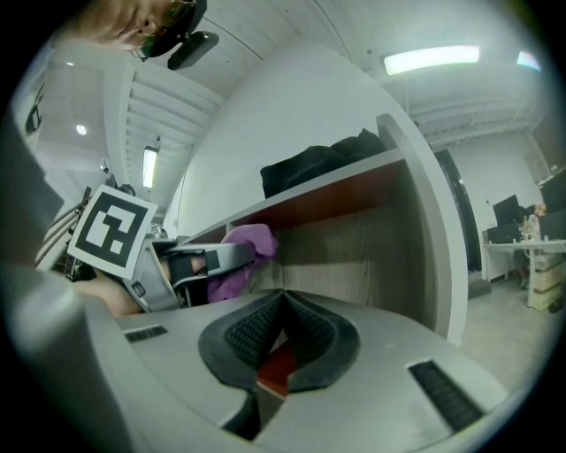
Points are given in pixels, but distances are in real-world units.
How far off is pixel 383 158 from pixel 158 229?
0.816 ft

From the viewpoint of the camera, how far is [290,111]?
0.379m

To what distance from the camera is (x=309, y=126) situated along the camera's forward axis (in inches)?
12.62

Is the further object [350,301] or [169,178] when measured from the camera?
[169,178]

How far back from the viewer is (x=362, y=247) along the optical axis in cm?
20.8

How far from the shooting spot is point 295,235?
298 mm

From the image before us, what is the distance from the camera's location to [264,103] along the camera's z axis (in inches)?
19.80

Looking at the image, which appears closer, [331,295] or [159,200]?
[331,295]

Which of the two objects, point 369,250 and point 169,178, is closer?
point 369,250

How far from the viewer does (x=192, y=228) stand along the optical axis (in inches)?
34.05

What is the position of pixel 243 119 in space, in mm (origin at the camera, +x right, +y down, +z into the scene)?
(-217, -565, 614)

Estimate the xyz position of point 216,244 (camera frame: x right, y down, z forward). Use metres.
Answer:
(-0.072, 0.025, 0.135)

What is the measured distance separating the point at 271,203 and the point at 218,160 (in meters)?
0.743

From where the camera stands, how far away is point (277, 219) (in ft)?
0.777

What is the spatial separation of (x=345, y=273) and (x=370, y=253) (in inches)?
2.29

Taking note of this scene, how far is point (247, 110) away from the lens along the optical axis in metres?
0.619

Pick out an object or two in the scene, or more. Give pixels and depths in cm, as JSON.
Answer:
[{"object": "cloth", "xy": [261, 237], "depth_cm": 18.2}]

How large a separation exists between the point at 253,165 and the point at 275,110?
25.0 cm
